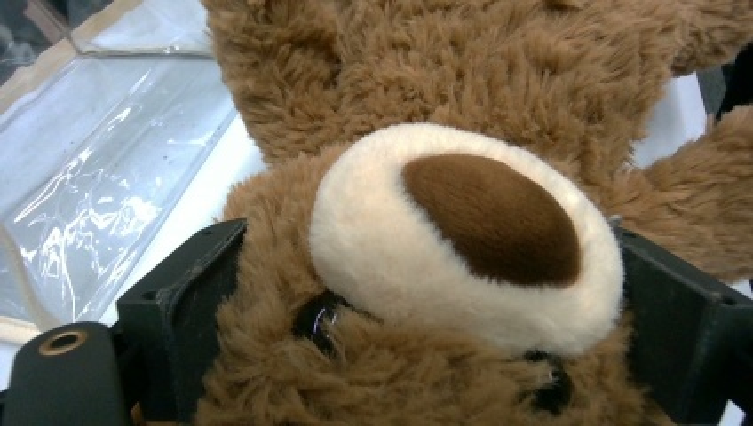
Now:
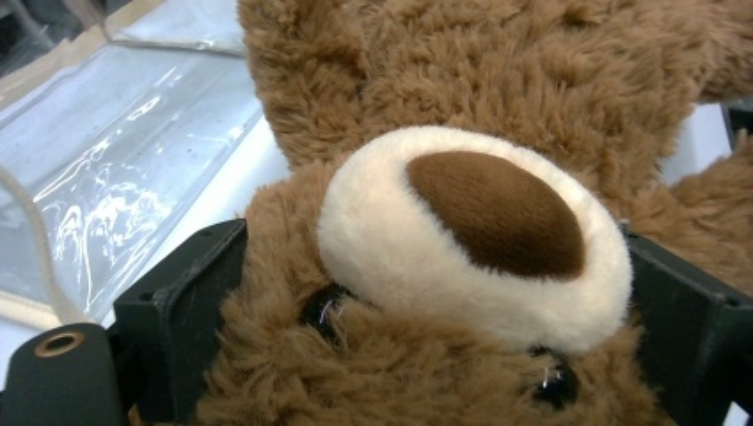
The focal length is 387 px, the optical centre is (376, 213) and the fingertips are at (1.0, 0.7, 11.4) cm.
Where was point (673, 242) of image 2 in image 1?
[648, 226]
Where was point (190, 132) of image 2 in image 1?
[166, 138]
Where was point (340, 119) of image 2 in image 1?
[317, 108]
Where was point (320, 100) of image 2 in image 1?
[295, 88]
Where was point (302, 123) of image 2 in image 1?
[276, 112]
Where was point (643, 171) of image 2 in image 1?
[620, 155]
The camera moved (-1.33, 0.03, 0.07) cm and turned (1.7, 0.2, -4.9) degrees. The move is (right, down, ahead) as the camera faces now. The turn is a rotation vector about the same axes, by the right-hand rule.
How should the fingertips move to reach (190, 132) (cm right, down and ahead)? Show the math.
Same point in image 1: (166, 138)
Lens distortion: small
Without the rotation = (166, 138) rotated by (-1.7, -0.2, 4.9) degrees = (172, 132)
Shift in x = 172 - 190 = -18 px
Pixels from centre = 172 - 376 = -204 px
Depth = (focal length * move right - pixels from centre * move ahead) / shift = (387 * (-1.33) - (-204) * 0.07) / (-18) = (-514.71 - (-14.28)) / (-18) = -500.43 / (-18) = 27.8 cm
Right of the camera ≈ -13.5 cm
Down from the camera ≈ -5.9 cm
From the fingertips = (right, down, depth) - fingertips = (-13.5, -5.9, 27.8) - (1.0, 0.7, 11.4) = (-14.5, -6.6, 16.4) cm
Between the fingers? no
